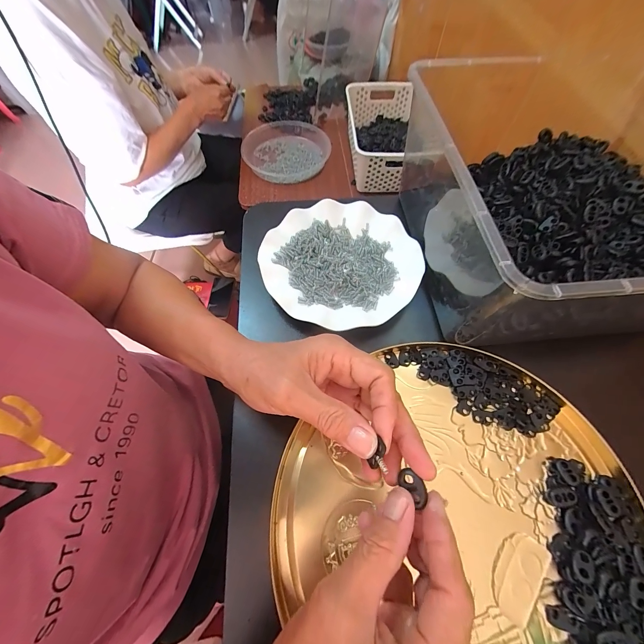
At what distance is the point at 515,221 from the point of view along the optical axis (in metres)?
0.326

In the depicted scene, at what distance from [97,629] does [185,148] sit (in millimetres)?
966

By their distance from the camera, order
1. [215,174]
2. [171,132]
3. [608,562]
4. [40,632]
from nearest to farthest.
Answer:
[40,632] → [608,562] → [171,132] → [215,174]

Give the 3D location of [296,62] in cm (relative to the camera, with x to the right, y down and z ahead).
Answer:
(-11.3, -112.4, 122.2)

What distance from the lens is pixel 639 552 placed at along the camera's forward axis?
8.74 inches

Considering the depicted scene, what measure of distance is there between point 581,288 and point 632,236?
234 millimetres

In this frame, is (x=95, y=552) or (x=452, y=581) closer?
(x=452, y=581)

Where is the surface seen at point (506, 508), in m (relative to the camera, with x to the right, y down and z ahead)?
(0.156, 0.157, 0.238)

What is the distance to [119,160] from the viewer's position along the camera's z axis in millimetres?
671

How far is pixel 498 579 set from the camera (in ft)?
0.711

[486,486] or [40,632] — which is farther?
[486,486]

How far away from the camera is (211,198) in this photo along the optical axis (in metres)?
0.883

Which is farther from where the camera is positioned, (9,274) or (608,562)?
(608,562)

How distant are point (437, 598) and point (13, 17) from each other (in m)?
0.941

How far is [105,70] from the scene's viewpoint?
579 millimetres

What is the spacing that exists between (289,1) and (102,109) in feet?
3.606

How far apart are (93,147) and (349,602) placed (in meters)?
0.908

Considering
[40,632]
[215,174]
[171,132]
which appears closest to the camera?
[40,632]

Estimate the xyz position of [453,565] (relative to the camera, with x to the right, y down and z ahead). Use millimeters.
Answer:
(63, 117, 136)

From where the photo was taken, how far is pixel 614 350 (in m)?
0.333

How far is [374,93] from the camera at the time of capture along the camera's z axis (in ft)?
2.615

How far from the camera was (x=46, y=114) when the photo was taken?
1.865ft

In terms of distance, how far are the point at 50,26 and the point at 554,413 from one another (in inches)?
38.14
